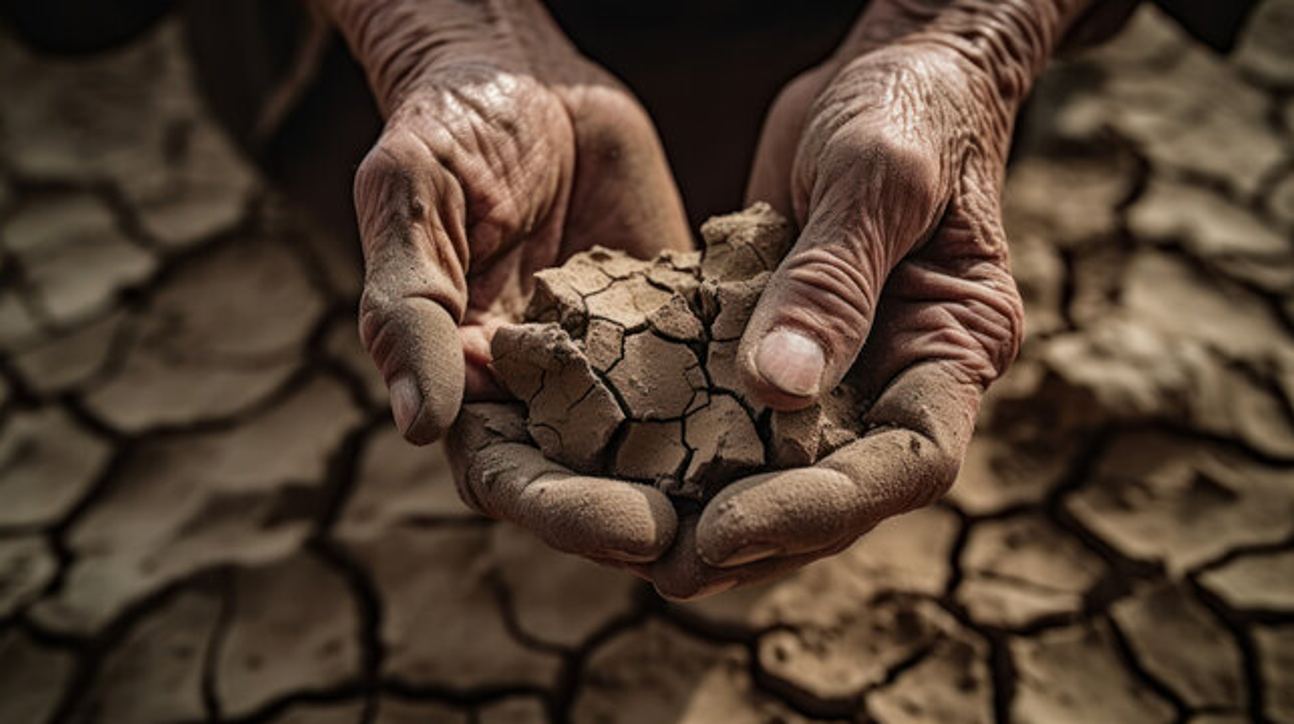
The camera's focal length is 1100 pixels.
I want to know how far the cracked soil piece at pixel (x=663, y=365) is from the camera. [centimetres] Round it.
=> roughly 27 cm
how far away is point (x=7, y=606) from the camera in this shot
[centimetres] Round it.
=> roughly 37 cm
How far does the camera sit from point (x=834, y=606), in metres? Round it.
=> roughly 0.36 m
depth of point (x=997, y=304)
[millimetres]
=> roughly 282 mm
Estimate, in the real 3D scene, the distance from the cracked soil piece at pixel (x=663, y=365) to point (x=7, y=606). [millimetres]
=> roughly 256 mm
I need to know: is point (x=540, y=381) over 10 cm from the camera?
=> yes
